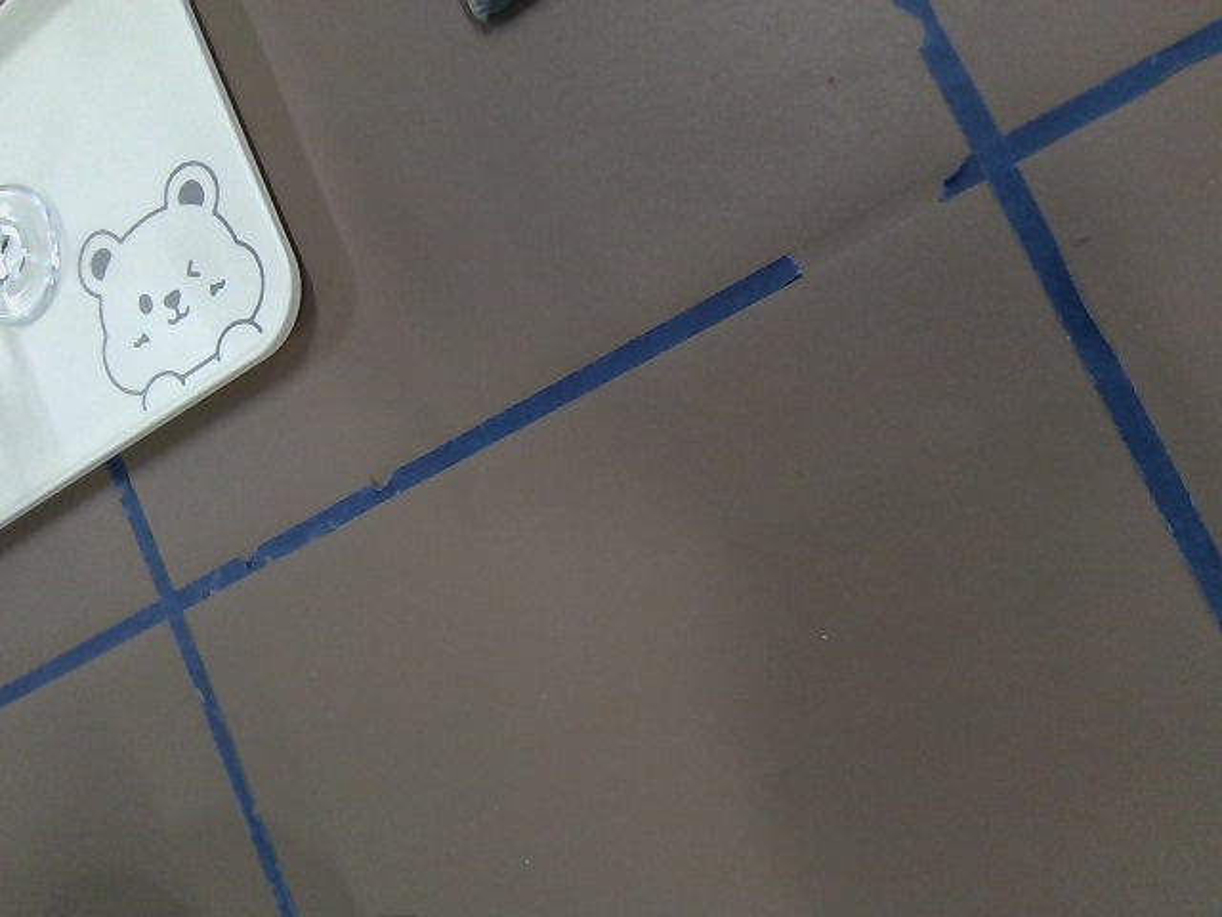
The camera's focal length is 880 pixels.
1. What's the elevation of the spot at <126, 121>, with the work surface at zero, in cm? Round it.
0
